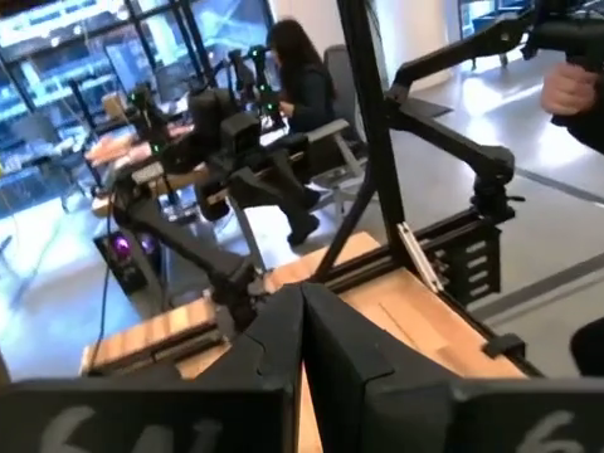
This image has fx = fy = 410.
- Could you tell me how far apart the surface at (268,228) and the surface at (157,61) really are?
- 239 centimetres
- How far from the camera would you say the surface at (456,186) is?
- 307 centimetres
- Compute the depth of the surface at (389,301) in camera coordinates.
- 85 centimetres
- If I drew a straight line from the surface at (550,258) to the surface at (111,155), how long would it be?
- 241 centimetres
